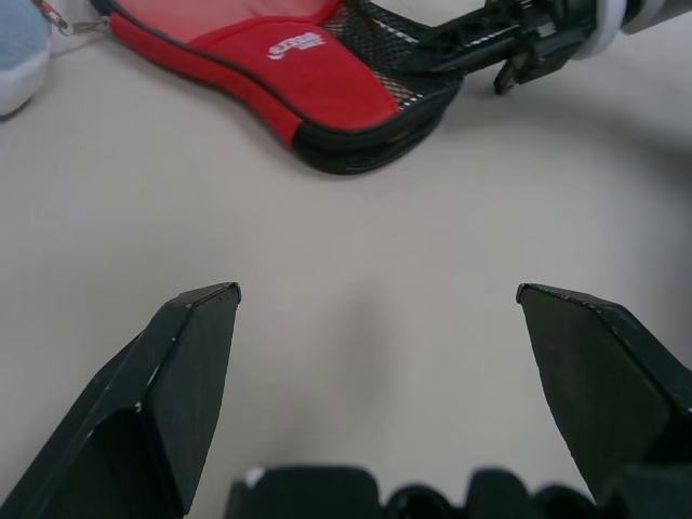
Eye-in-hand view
<question>Need depth of pixel 375,149 from the camera.</question>
<answer>Approx. 227 millimeters</answer>
<question>Need depth of pixel 284,156 from the camera.</question>
<answer>Approx. 223 millimeters</answer>
<question>Need depth of pixel 289,43 from the camera.</question>
<answer>Approx. 247 millimeters</answer>
<question>Need depth of pixel 559,37 from the camera.</question>
<answer>Approx. 226 millimeters</answer>
<question>Need depth of pixel 295,109 from the camera.</question>
<answer>Approx. 219 millimeters</answer>
<question>Need depth of pixel 295,131 from the camera.</question>
<answer>Approx. 219 millimeters</answer>
<question>From the viewpoint of this shot, is pixel 630,381 under 100 millimeters away? True or false?</question>
<answer>True</answer>
